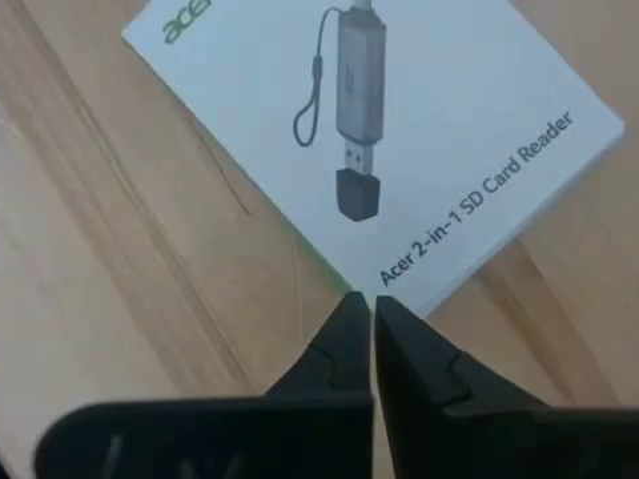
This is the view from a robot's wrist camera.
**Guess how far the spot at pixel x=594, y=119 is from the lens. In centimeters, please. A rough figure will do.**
Depth: 11 cm.

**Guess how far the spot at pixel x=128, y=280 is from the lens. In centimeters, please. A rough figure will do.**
Depth: 15 cm.

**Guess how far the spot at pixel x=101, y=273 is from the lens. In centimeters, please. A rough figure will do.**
Depth: 15 cm.

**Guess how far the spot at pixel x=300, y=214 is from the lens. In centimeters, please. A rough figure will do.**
Depth: 12 cm.

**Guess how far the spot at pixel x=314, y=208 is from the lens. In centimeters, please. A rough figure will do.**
Depth: 12 cm.

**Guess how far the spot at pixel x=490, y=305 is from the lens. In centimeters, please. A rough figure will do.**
Depth: 13 cm.

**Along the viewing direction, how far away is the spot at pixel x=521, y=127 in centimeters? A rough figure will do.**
Close to 11 cm.

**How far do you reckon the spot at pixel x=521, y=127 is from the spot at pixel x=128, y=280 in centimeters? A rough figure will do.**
Best guess: 13 cm.

